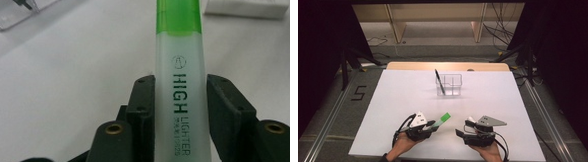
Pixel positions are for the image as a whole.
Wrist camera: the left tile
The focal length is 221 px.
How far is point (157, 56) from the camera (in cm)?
9.1
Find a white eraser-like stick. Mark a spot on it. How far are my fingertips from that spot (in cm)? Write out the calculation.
Where the fingertips would meet: at (182, 90), depth ≈ 11.2 cm
White eraser-like stick: at (244, 3), depth ≈ 22.7 cm
Forward = object depth − fingertip depth = 22.7 − 11.2 = 11.5 cm
Right of the fingertips ≈ 7.5 cm
Down from the fingertips ≈ -8.4 cm
Total distance = √(forward² + right² + down²) = √(11.5² + 7.5² + (-8.4)²) = 16.1 cm
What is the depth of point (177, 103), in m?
0.082
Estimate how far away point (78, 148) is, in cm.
14.9
